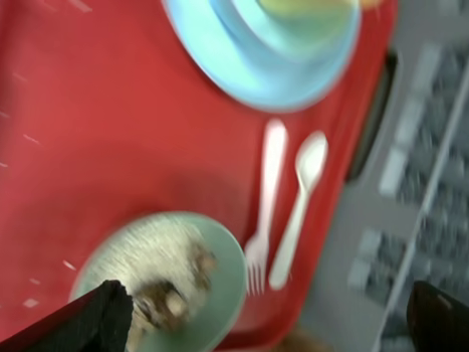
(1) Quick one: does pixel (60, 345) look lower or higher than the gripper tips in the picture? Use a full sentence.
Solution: Pixel (60, 345) is lower in the picture.
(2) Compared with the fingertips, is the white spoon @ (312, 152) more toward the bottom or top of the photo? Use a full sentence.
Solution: The white spoon @ (312, 152) is closer to the top edge than the fingertips.
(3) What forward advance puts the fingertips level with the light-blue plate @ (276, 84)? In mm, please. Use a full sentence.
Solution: Along where the gripper points, the separation between its tips and the light-blue plate @ (276, 84) is 219 millimeters.
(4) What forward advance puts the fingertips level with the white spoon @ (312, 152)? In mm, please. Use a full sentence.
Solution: Along where the gripper points, the separation between its tips and the white spoon @ (312, 152) is 227 millimeters.
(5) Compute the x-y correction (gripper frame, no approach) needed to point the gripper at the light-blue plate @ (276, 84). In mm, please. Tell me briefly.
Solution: You'd move 7 millimeters to the right and 23 millimeters up.
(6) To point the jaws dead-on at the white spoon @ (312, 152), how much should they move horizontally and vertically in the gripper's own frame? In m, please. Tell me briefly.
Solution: Move 0.043 meters to the right and 0.041 meters down.
